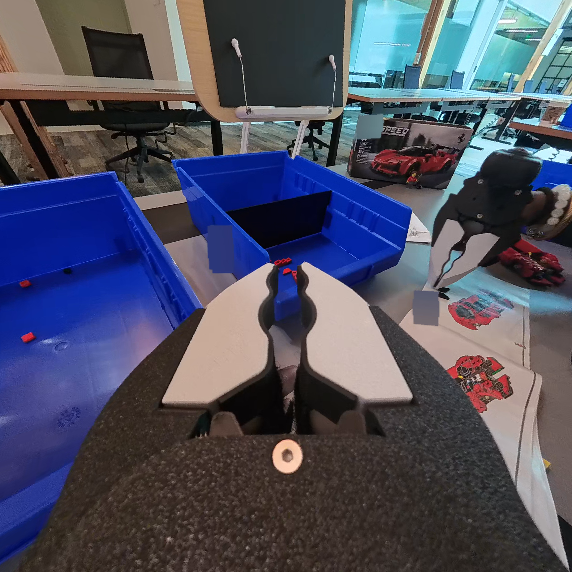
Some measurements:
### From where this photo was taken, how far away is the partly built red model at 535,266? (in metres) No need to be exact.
About 0.38 m

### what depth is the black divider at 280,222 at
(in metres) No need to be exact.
About 0.38 m

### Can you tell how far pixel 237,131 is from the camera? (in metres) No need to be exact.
About 4.16 m

